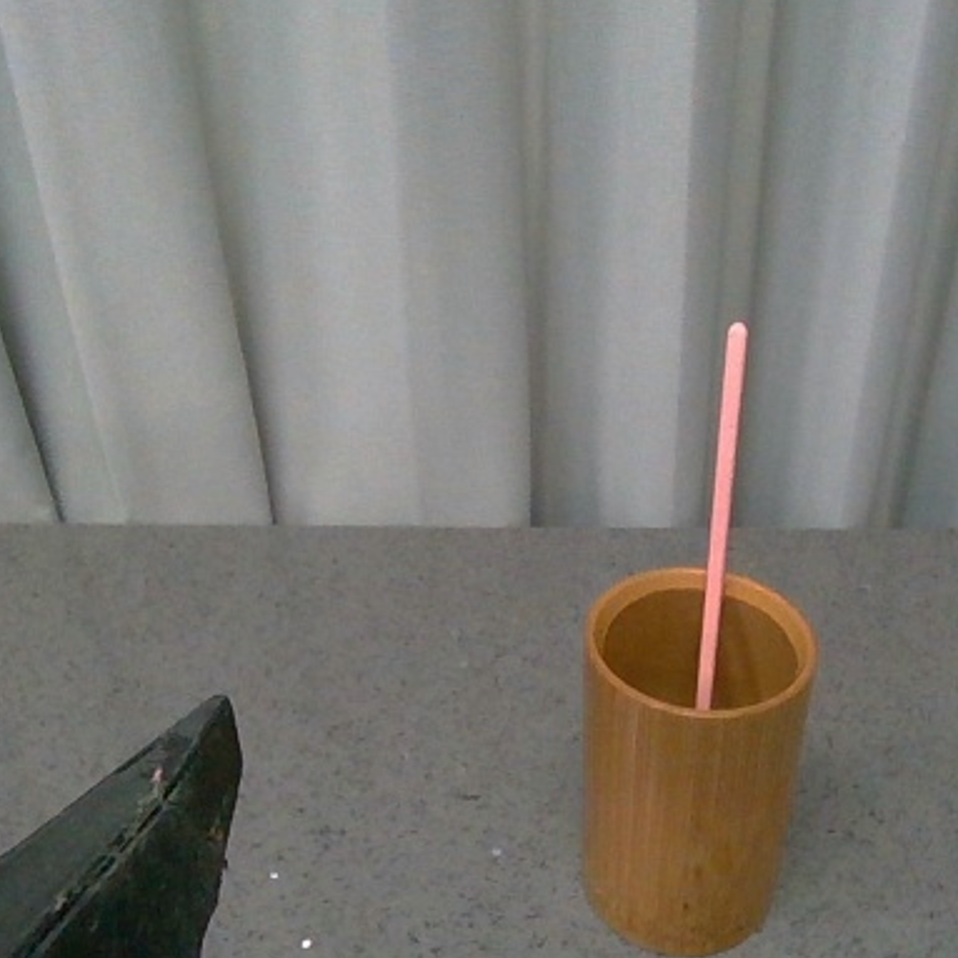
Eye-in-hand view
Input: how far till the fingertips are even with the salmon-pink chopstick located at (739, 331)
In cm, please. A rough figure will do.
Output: 28 cm
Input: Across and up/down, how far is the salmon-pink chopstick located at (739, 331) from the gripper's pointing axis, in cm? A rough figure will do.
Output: Right 6 cm, down 6 cm
